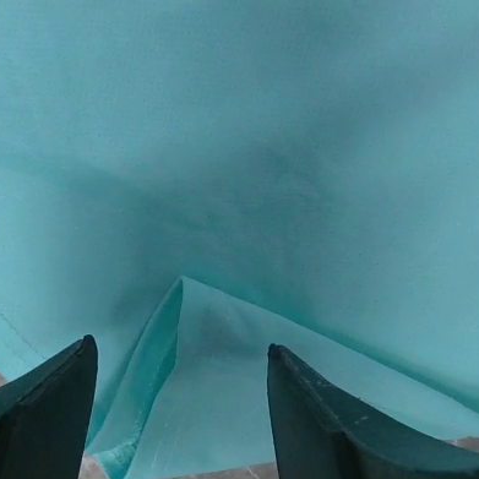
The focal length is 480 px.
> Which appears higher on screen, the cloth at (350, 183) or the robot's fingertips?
the cloth at (350, 183)
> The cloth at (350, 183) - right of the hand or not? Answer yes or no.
yes
